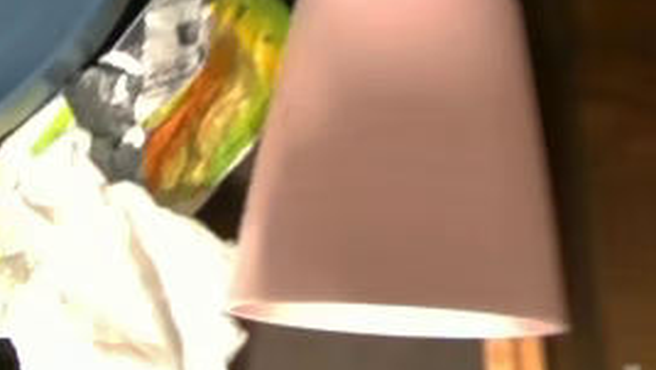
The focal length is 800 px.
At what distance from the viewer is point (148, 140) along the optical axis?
0.212 meters

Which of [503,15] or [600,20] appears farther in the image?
[600,20]

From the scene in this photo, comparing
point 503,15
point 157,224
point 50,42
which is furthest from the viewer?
point 50,42

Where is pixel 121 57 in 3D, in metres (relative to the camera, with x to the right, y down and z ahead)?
(-0.054, -0.034, 0.209)

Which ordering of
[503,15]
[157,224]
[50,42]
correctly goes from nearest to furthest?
1. [503,15]
2. [157,224]
3. [50,42]

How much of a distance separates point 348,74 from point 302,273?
0.144 feet

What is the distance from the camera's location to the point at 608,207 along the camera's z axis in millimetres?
225

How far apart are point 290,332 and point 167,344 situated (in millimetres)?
34

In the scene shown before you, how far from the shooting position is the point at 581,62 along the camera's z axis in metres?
0.232

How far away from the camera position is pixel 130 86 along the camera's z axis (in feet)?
0.690

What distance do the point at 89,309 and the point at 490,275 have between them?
0.111 meters

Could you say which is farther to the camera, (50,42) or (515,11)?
(50,42)

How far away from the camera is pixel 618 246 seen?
22.4cm

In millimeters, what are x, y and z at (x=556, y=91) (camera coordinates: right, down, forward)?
(68, -28, 231)

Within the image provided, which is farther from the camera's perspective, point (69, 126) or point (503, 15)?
point (69, 126)

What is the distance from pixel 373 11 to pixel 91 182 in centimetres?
9.2

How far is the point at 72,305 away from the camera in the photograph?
0.212 m

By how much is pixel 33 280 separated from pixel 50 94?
0.049 meters

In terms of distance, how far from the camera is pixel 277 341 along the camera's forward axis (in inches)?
8.96

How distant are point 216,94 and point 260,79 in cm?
1.2

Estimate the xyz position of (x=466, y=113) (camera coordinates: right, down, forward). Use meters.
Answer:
(0.029, -0.015, 0.166)

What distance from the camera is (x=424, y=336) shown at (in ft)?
0.732

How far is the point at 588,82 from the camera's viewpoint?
0.231 metres
